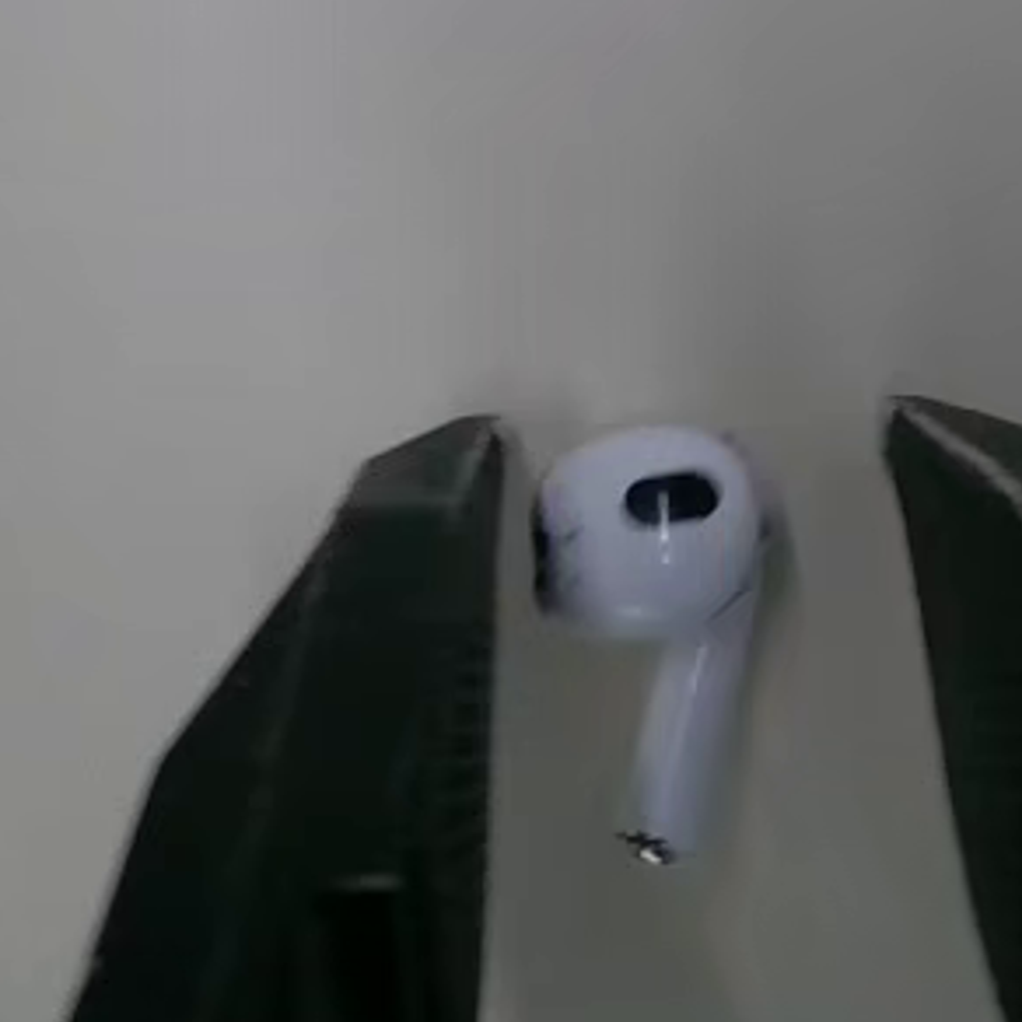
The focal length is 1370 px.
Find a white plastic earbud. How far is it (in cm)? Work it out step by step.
Location: (649, 523)
Edges: (651, 428), (651, 862)
Apparent size = 862 − 428 = 434 px
Real size ≈ 3.4 cm
Depth = focal length × real size ÷ apparent size = 1370 × 3.4 ÷ 434 = 10.7 cm
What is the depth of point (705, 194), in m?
0.106
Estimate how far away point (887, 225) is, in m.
0.106
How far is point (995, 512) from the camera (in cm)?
7.8
